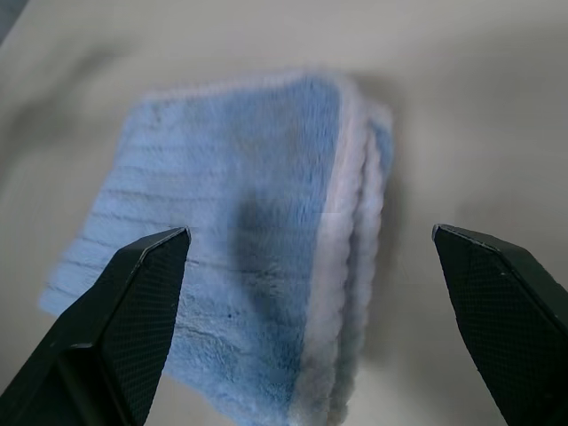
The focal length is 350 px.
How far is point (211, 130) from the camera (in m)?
0.150
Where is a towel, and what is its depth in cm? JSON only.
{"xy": [249, 249], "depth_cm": 11.6}
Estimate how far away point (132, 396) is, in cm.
6.4
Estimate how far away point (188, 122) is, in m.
0.159
